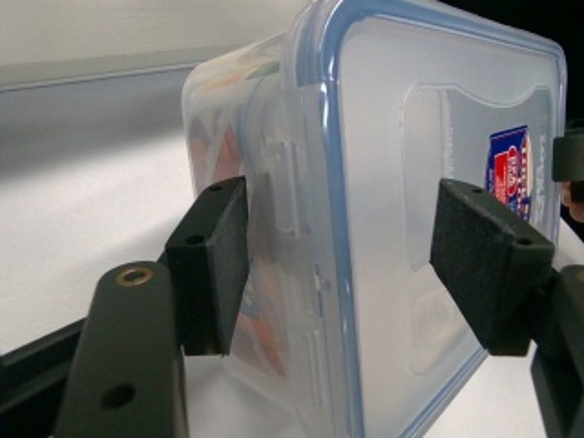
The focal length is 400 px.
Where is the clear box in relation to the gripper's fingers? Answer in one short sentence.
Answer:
The clear box is between the gripper's two fingers.
What's the range from the camera to the point at column 6, row 289 in inches?
Answer:
5.2
Depth estimate for the container near column 385, row 137, please. Use inches.
Answer:
4.2
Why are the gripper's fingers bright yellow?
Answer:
The gripper's fingers aren't bright yellow; they are black.
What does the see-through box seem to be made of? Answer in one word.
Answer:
Plastic
What's the distance between the point at column 199, row 137 and the point at column 229, row 152 in inches?
Answer:
0.9
Can you measure the point at column 41, row 150 to the container near column 385, row 137 in inches?
Answer:
5.4
